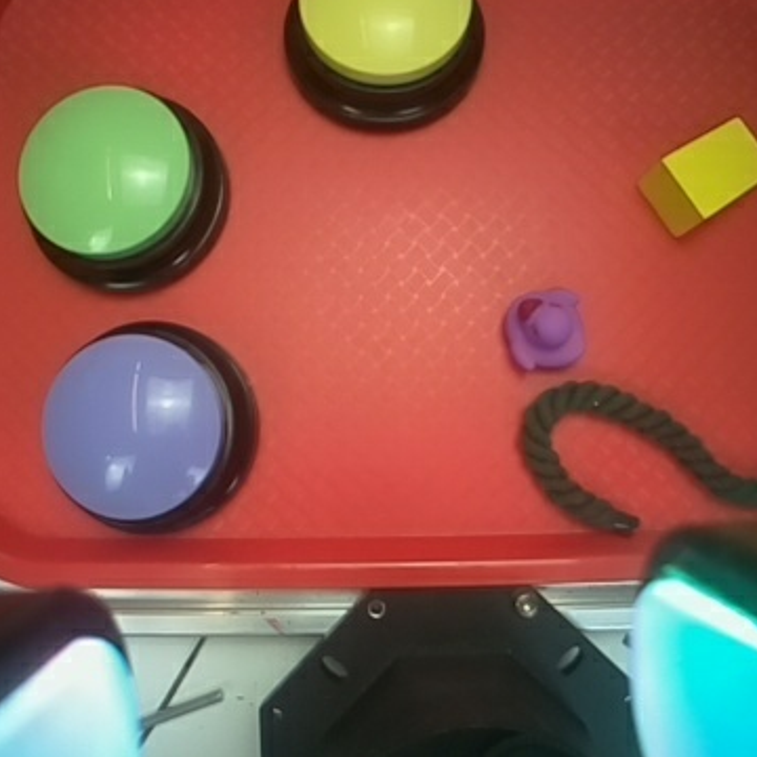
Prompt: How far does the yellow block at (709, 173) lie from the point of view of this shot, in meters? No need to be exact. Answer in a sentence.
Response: In this image, the depth of the yellow block at (709, 173) is roughly 0.29 m.

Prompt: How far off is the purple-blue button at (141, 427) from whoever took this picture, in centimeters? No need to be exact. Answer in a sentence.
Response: The purple-blue button at (141, 427) is at a depth of 25 cm.

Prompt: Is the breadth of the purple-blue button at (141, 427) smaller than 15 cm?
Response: yep

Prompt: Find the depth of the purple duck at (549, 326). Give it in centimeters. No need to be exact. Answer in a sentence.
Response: From where the picture was taken, the purple duck at (549, 326) is about 28 cm away.

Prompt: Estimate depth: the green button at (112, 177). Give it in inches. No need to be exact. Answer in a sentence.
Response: The green button at (112, 177) has a depth from the camera of 11 in.

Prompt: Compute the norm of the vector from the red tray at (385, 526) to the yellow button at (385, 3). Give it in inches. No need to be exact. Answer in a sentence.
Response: The real-world distance between the red tray at (385, 526) and the yellow button at (385, 3) is approximately 8 in.

